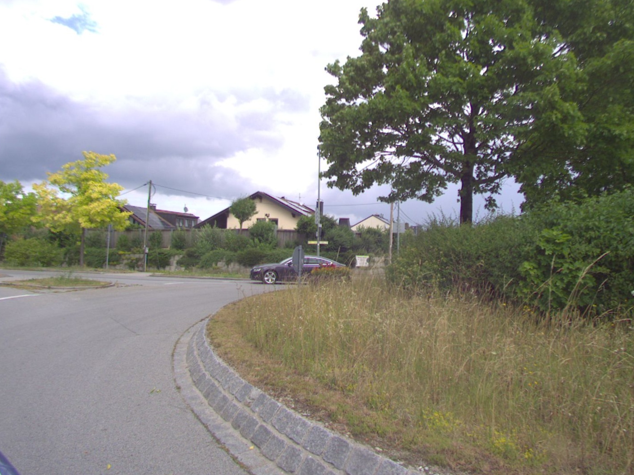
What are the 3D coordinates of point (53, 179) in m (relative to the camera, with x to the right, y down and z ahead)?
(-16.87, -3.62, 29.45)

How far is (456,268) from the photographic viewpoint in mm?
7549

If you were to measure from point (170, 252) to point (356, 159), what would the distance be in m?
27.9

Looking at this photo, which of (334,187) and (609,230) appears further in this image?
(334,187)

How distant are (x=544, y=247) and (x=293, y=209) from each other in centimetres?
4925

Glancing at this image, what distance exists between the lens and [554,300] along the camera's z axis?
5.74 m

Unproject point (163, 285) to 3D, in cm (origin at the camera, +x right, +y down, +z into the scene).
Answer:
(-739, 225, 2211)

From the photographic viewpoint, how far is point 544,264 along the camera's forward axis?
230 inches

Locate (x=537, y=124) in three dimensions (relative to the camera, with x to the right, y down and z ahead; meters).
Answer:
(4.21, -2.10, 8.30)

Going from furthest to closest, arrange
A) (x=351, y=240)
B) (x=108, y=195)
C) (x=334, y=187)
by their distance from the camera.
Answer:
(x=351, y=240) > (x=108, y=195) > (x=334, y=187)

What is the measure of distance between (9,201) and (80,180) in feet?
26.9

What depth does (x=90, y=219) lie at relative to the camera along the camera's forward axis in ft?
87.8

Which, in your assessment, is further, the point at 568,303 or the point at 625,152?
the point at 625,152

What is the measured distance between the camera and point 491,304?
7317 mm

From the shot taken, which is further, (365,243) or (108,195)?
(365,243)

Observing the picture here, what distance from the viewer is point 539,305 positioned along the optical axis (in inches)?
233

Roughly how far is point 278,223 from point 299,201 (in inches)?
359

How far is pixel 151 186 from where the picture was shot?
3382cm

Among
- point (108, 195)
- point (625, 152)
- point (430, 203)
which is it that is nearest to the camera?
point (625, 152)

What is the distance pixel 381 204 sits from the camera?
43.6 ft

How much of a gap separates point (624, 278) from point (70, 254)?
4002 cm

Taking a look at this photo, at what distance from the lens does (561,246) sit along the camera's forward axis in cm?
574

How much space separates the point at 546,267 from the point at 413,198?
647 cm
